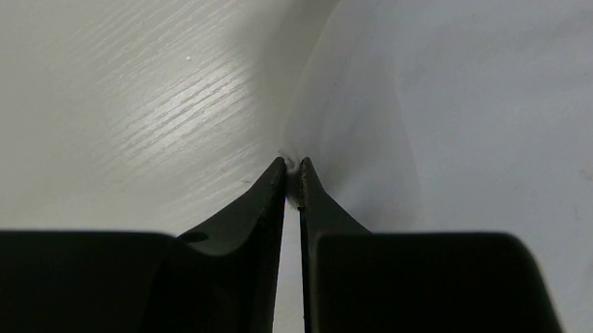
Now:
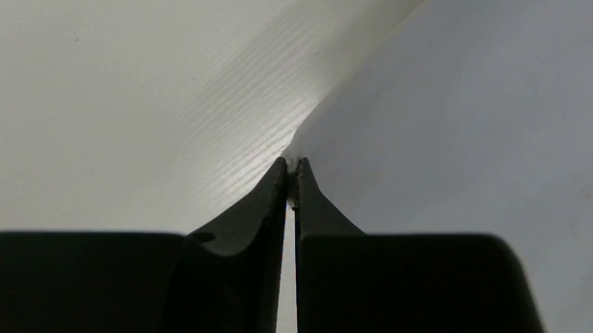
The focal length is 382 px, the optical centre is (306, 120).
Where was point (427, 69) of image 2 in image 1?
out of view
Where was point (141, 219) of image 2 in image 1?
[68, 163]
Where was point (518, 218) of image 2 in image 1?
[562, 172]
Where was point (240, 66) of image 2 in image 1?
out of view
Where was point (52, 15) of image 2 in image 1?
out of view
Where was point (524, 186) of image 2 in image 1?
[575, 135]
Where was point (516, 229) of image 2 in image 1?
[556, 185]
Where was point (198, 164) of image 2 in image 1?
[163, 86]
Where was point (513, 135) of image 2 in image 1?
[575, 73]
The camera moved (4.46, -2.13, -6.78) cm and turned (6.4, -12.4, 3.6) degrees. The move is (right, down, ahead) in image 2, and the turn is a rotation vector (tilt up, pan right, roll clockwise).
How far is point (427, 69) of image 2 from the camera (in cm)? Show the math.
Match in image 1: out of view, so can't triangulate
Estimated depth ≈ 21.6 cm
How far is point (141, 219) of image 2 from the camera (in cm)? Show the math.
Match in image 1: (68, 163)
Lens distortion: small
Corrected for the turn = (68, 163) rotated by (-6.4, 12.4, -3.6) degrees = (171, 212)
Parallax in x = 171 − 141 = 30 px
Pixels from centre = 171 − 306 = -135 px
Depth = (focal length × move right − pixels from centre × move ahead) / parallax = (382 × 4.46 − (-135) × (-6.78)) / 30 = (1703.72 − 915.3) / 30 = 788.42 / 30 = 26.3 cm
